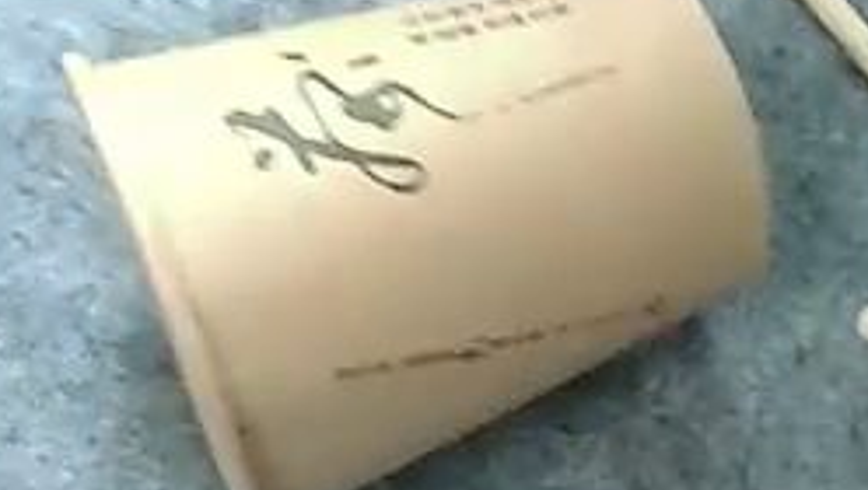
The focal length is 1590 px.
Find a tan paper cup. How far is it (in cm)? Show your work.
Location: (425, 204)
Edges: (159, 301), (741, 78)
Size in pixels = sqrt((741 - 159)^2 + (301 - 78)^2) = 623 px
True size ≈ 7.6 cm
Distance from the camera = focal length * true size / size in pixels = 1590 * 7.6 / 623 = 19.4 cm
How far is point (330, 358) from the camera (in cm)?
18.3
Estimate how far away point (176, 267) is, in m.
0.173
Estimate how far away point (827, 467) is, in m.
0.241
